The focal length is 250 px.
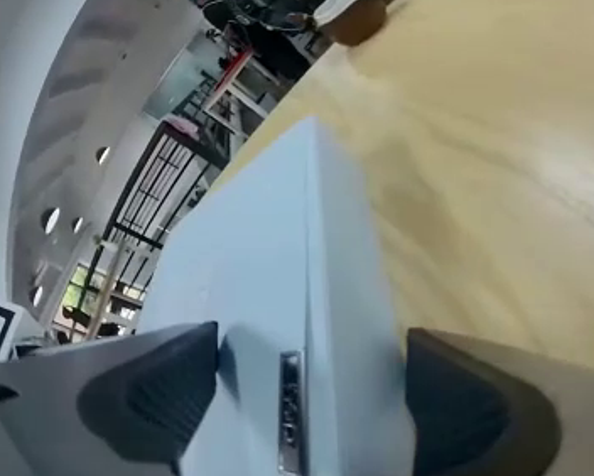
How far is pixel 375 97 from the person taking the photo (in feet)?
0.717

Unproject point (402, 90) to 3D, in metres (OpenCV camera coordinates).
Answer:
(0.094, -0.130, 0.192)

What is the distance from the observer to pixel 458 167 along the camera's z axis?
129 mm

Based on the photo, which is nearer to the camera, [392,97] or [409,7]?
[392,97]

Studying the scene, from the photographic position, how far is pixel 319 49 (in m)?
3.081

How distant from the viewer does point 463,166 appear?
127mm

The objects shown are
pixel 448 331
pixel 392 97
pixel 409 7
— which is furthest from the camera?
pixel 409 7

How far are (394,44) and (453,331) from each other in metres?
0.299

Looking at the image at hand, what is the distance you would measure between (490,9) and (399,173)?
197 millimetres

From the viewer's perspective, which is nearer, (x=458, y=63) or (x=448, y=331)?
(x=448, y=331)

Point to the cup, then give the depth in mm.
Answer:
(356,14), 248 mm

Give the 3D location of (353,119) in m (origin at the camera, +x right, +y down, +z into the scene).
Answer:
(0.056, -0.118, 0.231)

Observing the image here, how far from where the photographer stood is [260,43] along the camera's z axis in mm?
2278

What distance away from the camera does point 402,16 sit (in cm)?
24.5

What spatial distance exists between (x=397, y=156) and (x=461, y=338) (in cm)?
12.6

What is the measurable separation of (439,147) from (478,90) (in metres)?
0.054

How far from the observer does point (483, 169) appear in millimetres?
116

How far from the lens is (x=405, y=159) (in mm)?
162
